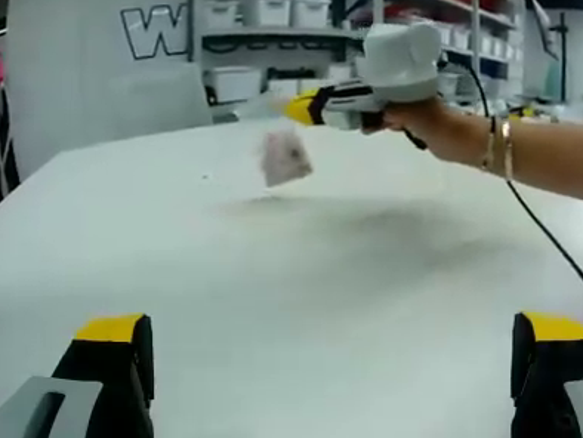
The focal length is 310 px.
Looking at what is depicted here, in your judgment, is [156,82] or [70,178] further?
[156,82]

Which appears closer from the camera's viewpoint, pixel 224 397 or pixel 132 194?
pixel 224 397

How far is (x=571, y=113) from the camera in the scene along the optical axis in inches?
27.19

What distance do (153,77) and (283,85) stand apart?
1.386 meters

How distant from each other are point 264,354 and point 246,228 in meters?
0.186

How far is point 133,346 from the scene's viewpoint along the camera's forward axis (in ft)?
0.294

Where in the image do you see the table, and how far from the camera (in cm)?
(326,302), 24.3 cm

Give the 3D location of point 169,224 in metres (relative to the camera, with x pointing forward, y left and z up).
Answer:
(0.380, 0.156, -0.010)

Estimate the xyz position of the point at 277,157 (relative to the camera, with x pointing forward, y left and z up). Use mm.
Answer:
(376, 18, 74)

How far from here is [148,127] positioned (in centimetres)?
121.1

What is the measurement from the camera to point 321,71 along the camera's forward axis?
9.069 ft

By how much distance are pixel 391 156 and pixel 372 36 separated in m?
0.401

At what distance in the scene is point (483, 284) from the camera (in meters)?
0.235

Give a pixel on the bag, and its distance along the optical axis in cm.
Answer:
[286,156], 37.3 cm

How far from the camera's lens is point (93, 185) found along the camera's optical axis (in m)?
0.537

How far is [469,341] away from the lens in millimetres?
184

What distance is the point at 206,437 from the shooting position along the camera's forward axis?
0.140m

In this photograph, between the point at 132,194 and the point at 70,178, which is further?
the point at 70,178

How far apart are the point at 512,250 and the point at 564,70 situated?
6.843 feet
